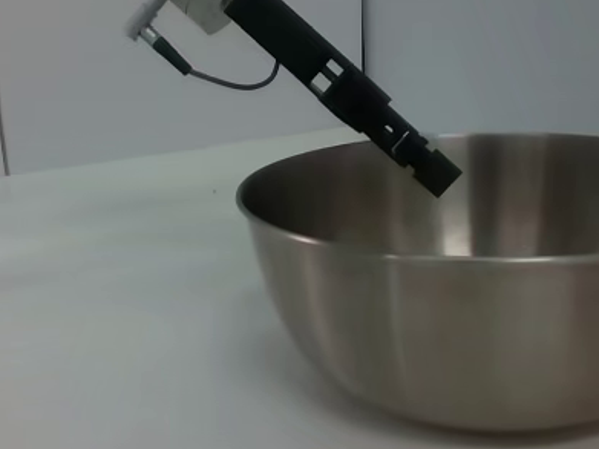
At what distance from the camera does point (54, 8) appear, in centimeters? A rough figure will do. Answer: 86 cm
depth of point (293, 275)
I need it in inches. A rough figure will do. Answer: 15 in
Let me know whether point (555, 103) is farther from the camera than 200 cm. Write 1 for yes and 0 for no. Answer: 0
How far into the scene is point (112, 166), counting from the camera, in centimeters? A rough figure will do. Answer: 91 cm
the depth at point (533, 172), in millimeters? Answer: 509 mm
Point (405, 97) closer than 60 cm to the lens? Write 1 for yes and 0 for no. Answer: 0
